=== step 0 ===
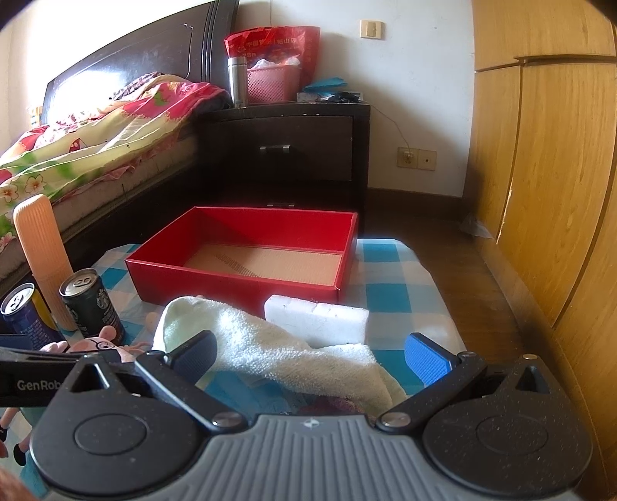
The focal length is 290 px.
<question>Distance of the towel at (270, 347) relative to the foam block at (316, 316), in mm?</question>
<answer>80 millimetres</answer>
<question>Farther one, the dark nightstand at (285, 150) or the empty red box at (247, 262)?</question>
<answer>The dark nightstand</answer>
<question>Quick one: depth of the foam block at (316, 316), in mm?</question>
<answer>244 millimetres</answer>
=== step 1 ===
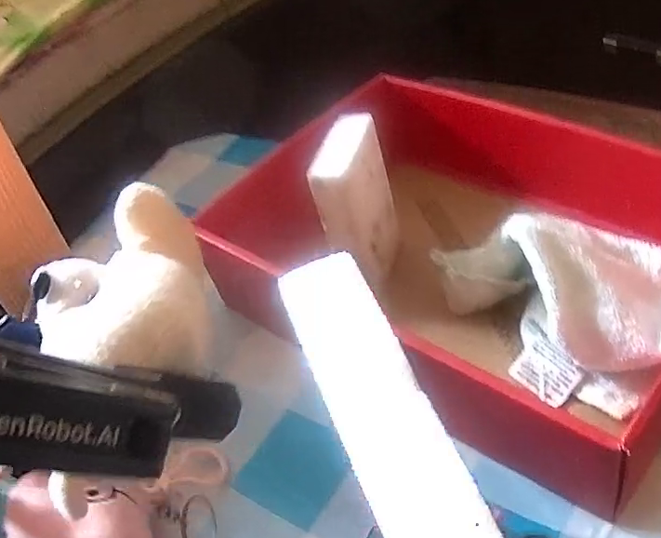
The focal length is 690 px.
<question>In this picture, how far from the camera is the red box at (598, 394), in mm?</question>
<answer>314 millimetres</answer>
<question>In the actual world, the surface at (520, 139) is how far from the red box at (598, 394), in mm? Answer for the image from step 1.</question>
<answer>174 millimetres</answer>
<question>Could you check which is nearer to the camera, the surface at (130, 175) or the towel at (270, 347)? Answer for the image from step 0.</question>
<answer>The towel at (270, 347)</answer>
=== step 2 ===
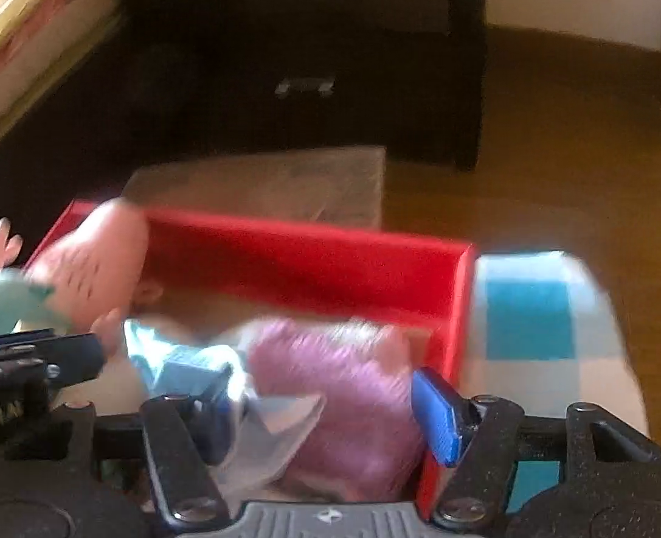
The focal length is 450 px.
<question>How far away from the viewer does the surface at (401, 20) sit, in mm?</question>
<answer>516 millimetres</answer>
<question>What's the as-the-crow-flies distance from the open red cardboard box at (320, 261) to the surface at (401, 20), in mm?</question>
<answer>428 millimetres</answer>
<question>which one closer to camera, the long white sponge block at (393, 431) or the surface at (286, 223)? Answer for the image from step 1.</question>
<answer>The long white sponge block at (393, 431)</answer>
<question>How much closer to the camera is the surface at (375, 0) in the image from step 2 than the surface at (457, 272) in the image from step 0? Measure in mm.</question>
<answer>344 millimetres</answer>
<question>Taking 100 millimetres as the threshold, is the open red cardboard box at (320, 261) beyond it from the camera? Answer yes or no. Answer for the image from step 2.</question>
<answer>Yes</answer>
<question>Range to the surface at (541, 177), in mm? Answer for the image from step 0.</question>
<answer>506 millimetres</answer>
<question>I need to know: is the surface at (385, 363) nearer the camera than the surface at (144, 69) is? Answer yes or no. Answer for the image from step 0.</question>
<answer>Yes</answer>
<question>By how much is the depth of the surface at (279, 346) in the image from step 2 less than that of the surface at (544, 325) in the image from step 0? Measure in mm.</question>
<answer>269 millimetres</answer>
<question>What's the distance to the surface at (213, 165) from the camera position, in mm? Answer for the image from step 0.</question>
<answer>842 millimetres</answer>
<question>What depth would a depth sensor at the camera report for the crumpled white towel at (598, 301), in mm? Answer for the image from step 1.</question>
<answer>307 millimetres</answer>
